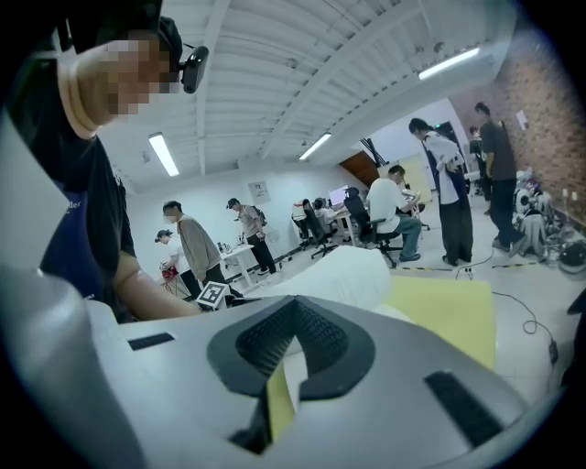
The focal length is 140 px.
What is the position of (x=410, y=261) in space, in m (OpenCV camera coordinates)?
(1.507, 0.419, 1.472)

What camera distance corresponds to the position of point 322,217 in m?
2.604

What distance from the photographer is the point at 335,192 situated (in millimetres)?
3382

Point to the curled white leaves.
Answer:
[342,274]

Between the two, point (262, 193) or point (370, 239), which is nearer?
point (370, 239)

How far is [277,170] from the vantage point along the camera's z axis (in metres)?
3.949

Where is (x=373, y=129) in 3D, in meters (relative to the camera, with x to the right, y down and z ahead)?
(2.053, -2.629, 2.888)

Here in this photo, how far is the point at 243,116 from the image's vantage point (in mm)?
1965

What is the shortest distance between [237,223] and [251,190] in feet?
2.990

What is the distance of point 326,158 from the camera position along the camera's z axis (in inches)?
168.29

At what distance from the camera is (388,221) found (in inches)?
59.72

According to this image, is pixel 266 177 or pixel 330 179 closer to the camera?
pixel 266 177

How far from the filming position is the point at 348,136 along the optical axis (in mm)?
3348

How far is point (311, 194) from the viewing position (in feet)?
14.737

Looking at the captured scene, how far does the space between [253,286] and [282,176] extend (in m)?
3.123

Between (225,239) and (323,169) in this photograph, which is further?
(323,169)

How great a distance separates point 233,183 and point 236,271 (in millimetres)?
2253

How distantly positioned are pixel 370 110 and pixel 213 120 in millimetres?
3175
